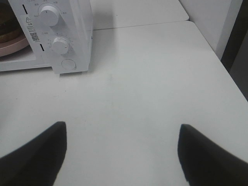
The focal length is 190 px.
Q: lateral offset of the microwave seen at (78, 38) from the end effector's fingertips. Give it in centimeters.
left: 9.9 centimeters
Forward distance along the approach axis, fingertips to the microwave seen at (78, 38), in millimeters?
357 millimeters
